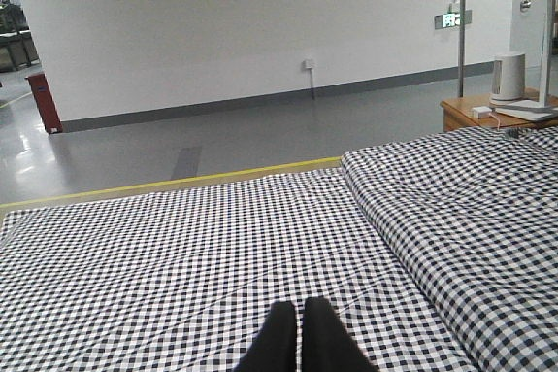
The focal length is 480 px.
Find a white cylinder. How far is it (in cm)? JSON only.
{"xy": [509, 65], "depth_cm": 186.7}
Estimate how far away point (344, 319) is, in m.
0.84
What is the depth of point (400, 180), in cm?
123.0
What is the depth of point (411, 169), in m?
1.27
